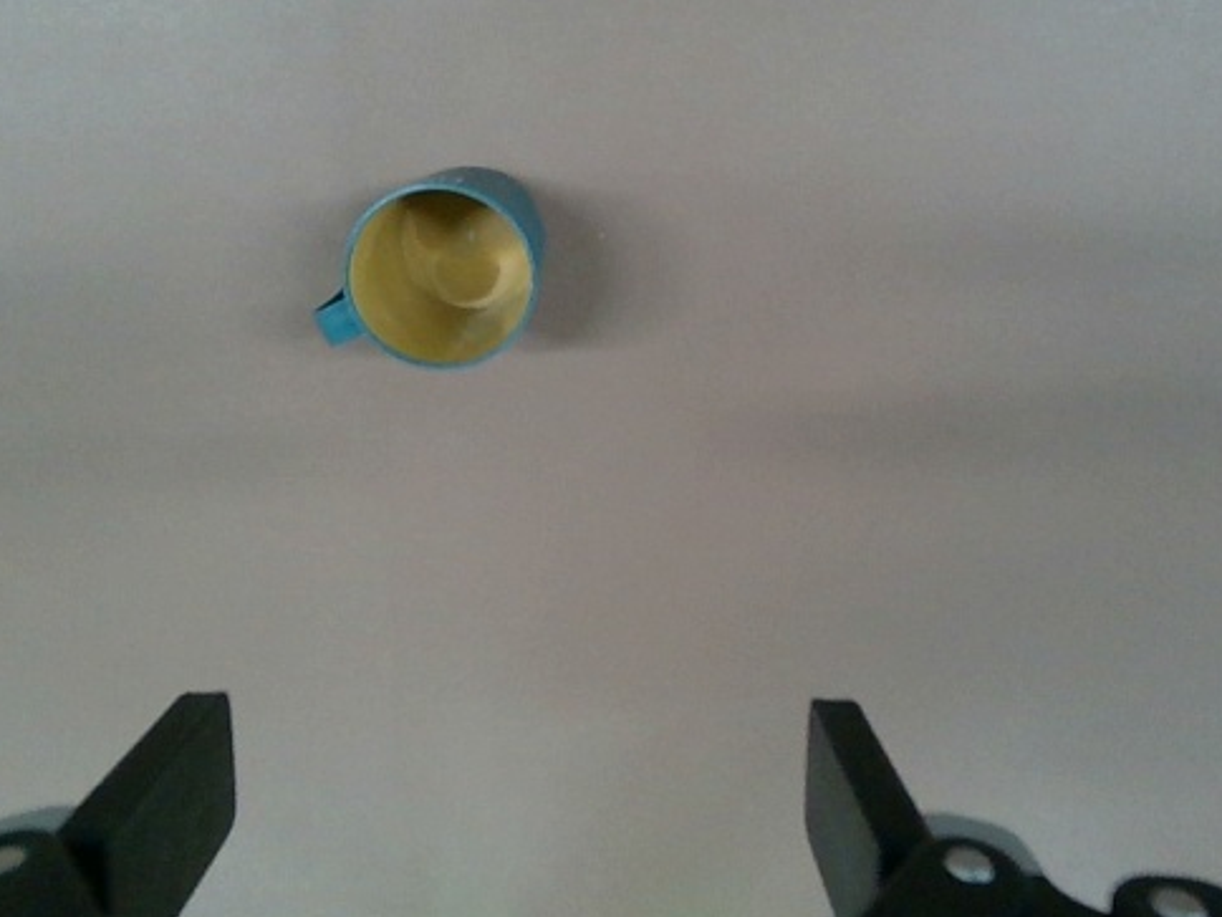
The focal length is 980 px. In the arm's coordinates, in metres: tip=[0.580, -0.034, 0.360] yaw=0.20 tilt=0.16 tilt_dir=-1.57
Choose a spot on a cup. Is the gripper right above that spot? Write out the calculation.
Cup: at (445, 253)
Spot straight below the gripper: (589, 288)
Gap right in the picture: about -0.075 m
Gap up in the picture: about 0.018 m
Picture right, in the arm's axes = (cos(yaw), sin(yaw)) = (cos(0.20), sin(0.20)) = (0.980, 0.199)
Picture up, in the arm's axes = (-sin(yaw), cos(yaw)) = (-0.199, 0.980)
Move = gap right * picture right + gap up * picture up = -0.075 * (0.980, 0.199) + 0.018 * (-0.199, 0.980) = (-0.077, 0.003) m
Target = tip + move = (0.580, -0.034) + (-0.077, 0.003) = (0.503, -0.031) m
Length of the move = sqrt((-0.077)^2 + 0.003^2) = 0.077 m
Lined up (within 0.02 m)? 0.077 >= 0.02, so no
